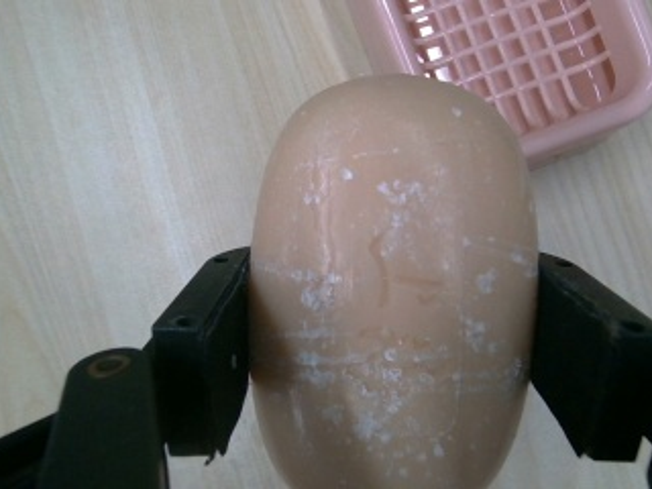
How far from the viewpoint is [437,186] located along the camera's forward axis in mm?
72

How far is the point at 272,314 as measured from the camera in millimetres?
79

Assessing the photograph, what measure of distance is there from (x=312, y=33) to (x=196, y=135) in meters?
0.06

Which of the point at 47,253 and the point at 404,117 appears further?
the point at 47,253

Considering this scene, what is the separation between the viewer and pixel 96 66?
18.6cm

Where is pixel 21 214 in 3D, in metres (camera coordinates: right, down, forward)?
(-0.123, -0.012, 0.183)

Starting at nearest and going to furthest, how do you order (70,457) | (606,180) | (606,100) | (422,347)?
(70,457) → (422,347) → (606,100) → (606,180)

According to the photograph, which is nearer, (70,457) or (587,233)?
(70,457)

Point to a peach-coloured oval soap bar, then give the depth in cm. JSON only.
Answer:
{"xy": [396, 276], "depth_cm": 7.1}

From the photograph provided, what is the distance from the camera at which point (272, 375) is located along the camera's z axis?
8.0 centimetres

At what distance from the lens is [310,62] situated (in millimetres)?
181

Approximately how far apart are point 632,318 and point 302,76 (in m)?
0.15

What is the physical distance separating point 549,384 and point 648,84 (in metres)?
0.12

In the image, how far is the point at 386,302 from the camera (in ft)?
0.23

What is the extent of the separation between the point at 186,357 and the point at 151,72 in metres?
0.15

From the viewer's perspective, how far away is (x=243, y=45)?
18.3cm

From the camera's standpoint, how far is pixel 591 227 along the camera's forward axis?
6.70 inches

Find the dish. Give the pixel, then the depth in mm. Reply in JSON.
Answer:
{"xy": [532, 62], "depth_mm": 160}

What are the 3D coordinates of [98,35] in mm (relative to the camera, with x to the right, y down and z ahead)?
(-94, -87, 186)
